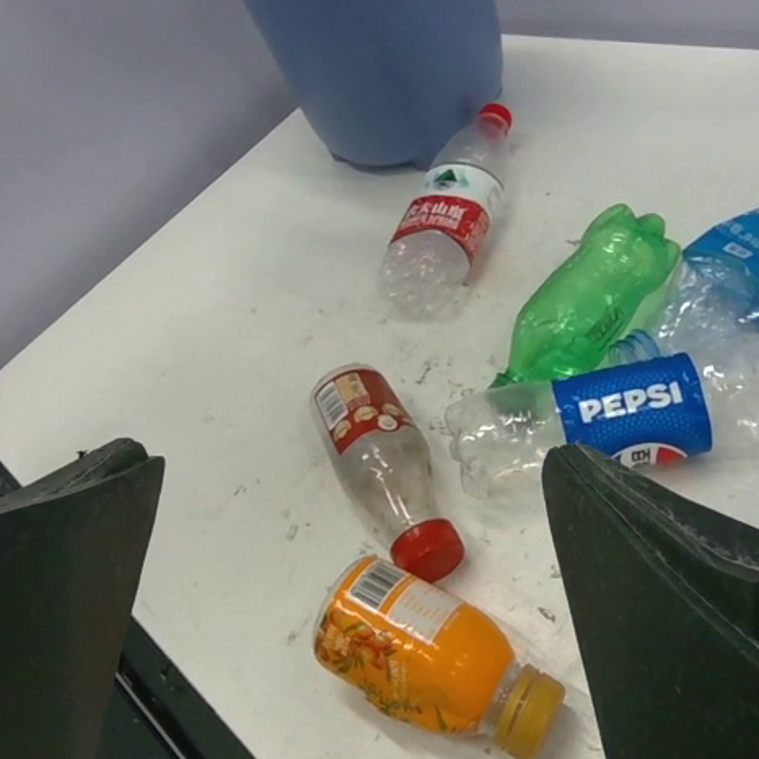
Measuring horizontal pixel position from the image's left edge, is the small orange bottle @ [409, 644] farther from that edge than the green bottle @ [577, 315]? no
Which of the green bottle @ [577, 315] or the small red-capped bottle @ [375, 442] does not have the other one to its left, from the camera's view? the small red-capped bottle
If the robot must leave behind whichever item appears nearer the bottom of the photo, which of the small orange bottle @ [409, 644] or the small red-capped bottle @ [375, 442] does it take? the small red-capped bottle
